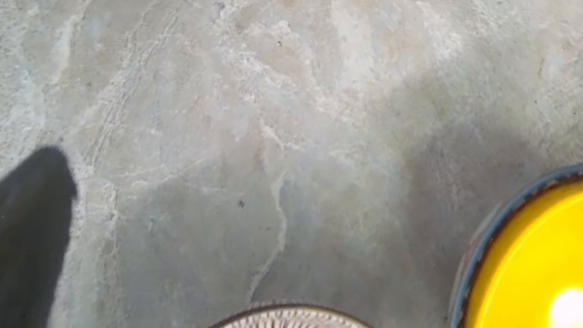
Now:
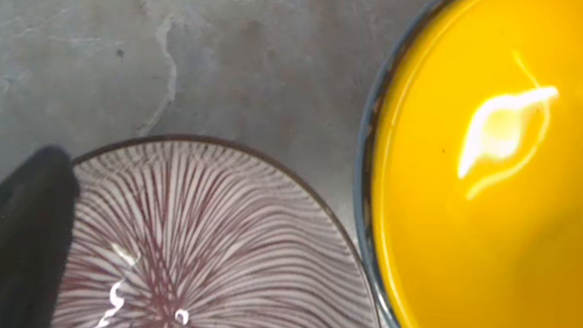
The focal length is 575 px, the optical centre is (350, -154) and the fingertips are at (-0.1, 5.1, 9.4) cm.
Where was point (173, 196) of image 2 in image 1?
out of view
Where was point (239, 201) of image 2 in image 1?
out of view
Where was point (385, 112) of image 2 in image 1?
[476, 301]
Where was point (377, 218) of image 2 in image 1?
out of view
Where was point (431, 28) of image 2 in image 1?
[515, 228]
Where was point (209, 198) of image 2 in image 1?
out of view
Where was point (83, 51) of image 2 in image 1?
[212, 199]
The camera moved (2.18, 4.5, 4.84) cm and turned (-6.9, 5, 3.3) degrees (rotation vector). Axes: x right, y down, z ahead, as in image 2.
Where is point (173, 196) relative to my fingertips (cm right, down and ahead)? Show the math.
In image 1: out of view, so can't triangulate
Depth ≈ 14.7 cm
Right of the camera ≈ -4.5 cm
Down from the camera ≈ 8.4 cm
Offset = (right, down, depth) - fingertips = (-4.5, 8.4, 14.7) - (-0.1, 5.1, 9.4) = (-4.4, 3.3, 5.3) cm
Between the fingers? no
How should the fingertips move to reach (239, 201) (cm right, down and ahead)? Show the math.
In image 1: out of view, so can't triangulate
Depth ≈ 14.7 cm
Right of the camera ≈ -2.8 cm
Down from the camera ≈ 8.5 cm
Offset = (right, down, depth) - fingertips = (-2.8, 8.5, 14.7) - (-0.1, 5.1, 9.4) = (-2.7, 3.4, 5.3) cm
Between the fingers? no
